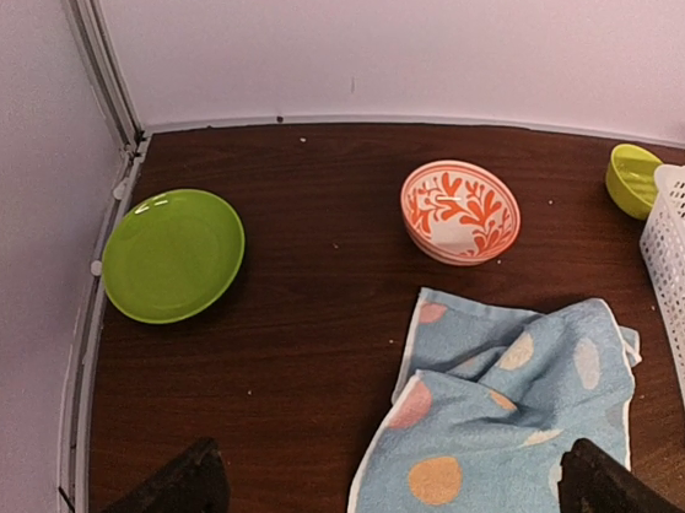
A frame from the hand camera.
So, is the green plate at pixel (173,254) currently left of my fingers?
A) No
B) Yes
B
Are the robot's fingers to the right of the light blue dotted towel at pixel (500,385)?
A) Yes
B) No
B
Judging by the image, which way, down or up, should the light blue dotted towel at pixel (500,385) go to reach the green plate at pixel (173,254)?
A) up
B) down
A
